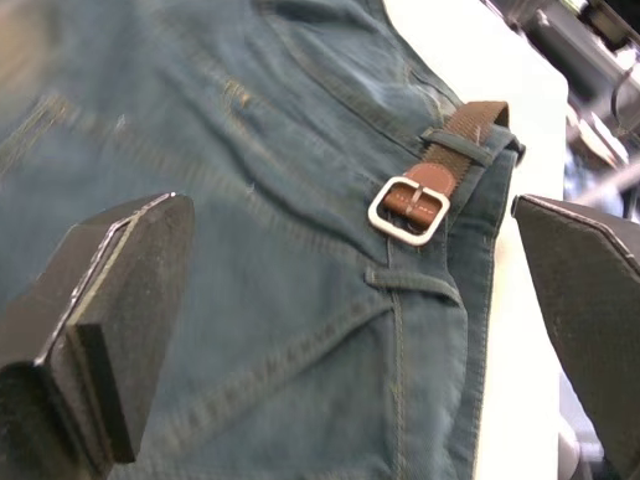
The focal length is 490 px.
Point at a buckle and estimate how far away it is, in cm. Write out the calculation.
Location: (416, 240)
Endpoints: (377, 195), (438, 225)
Size in pixels = sqrt((438 - 377)^2 + (225 - 195)^2) = 68 px
Real size: about 4.1 cm
Distance from the camera = focal length * real size / size in pixels = 490 * 4.1 / 68 = 29.5 cm
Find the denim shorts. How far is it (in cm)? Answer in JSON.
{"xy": [262, 91], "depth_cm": 31.5}
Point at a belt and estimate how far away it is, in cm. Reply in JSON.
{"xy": [416, 196], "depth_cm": 30.2}
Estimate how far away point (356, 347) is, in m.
0.24
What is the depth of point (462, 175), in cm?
33.4
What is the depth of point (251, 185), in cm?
26.8
